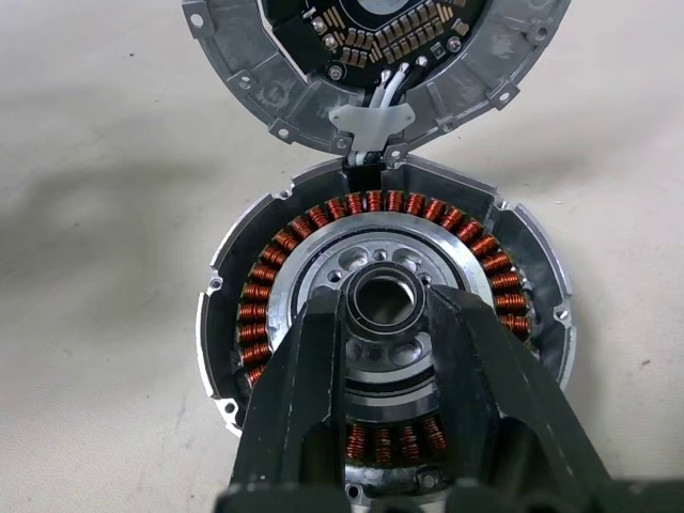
What's the range from the camera to pixel (x=664, y=467)?
Options: 105 mm | 176 mm | 296 mm
105 mm
Tell me the depth offset from pixel (x=466, y=184) to pixel (x=75, y=142).
Options: 65 mm | 128 mm | 17 mm | 33 mm
65 mm
What depth would a depth sensor at the camera report for pixel (x=64, y=466)?
Options: 198 mm | 121 mm
121 mm
